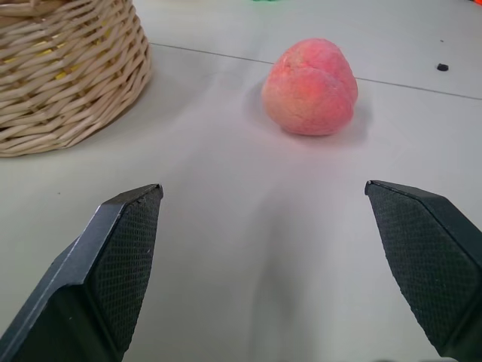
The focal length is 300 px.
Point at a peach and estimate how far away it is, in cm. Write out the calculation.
Pixel: (310, 90)
Endpoints: (280, 58), (346, 124)
Size in pixels = √((346 − 280)² + (124 − 58)²) = 93 px
Actual size ≈ 6.4 cm
Distance from the camera = focal length × actual size / size in pixels = 300 × 6.4 / 93 = 20.6 cm
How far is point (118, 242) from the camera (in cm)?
6.7
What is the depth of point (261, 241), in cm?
16.9
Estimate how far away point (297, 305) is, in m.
0.14
